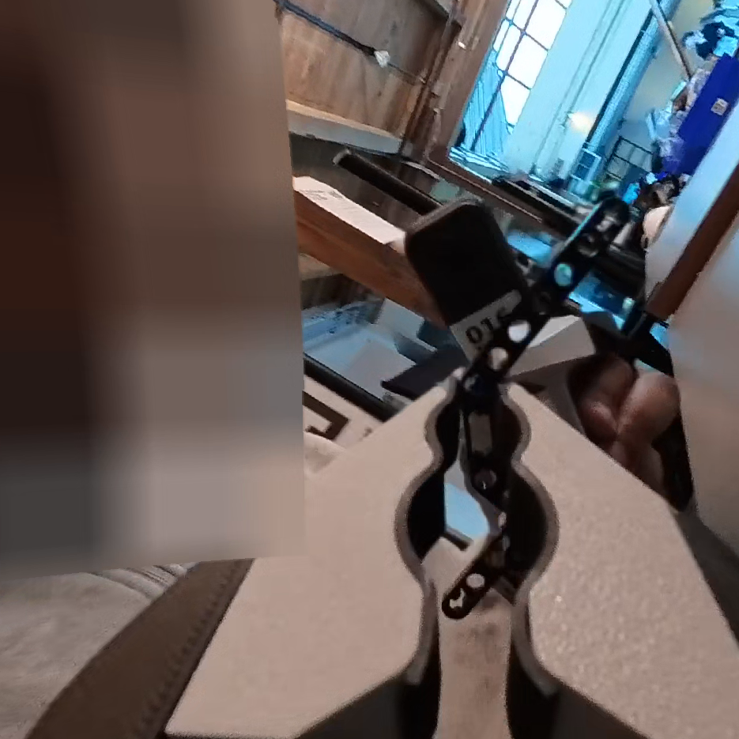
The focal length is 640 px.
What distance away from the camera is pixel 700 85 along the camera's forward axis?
1816 millimetres

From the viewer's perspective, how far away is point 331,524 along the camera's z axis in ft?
0.30

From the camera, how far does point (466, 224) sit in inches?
11.93

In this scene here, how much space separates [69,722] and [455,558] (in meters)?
0.31

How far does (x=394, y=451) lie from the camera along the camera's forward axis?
0.350 ft

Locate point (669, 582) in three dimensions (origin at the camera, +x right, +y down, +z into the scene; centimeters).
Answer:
(3.9, 2.8, 7.4)

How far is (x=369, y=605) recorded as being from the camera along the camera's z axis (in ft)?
0.25

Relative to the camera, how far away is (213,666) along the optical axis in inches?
2.82

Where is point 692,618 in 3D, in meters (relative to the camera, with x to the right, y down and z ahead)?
(0.039, 0.030, 0.068)

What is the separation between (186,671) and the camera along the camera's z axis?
0.234ft

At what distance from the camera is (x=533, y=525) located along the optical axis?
9.6 centimetres

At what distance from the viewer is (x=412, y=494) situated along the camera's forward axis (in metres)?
0.10

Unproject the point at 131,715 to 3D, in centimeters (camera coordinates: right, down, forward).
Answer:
(-2.4, 3.7, 6.7)
